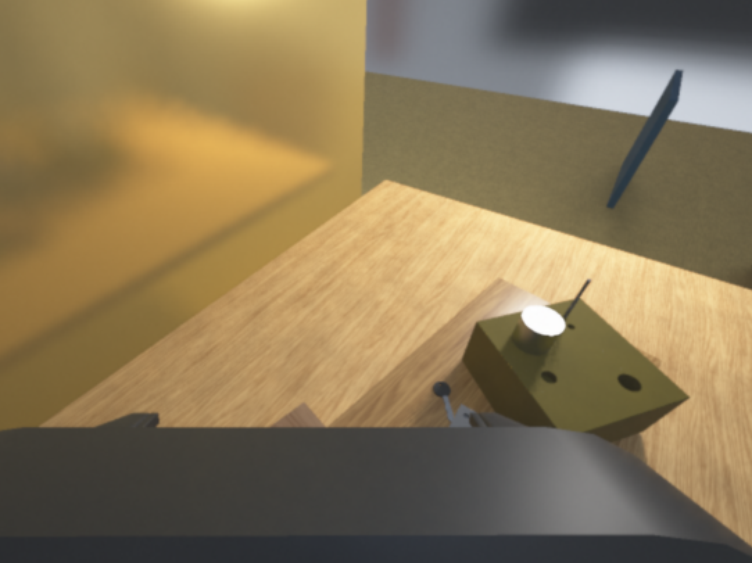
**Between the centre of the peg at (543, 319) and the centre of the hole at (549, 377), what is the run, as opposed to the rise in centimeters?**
5 cm

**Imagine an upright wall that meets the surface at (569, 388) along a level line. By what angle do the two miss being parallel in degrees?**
90°

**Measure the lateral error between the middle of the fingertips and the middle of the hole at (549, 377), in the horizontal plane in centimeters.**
25 cm

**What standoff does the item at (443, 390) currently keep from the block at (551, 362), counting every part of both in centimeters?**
3 cm

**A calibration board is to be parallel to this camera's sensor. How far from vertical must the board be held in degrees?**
41°

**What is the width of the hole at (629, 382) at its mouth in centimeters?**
2 cm

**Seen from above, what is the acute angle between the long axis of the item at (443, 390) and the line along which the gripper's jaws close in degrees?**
86°

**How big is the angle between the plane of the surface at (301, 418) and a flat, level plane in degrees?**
0°

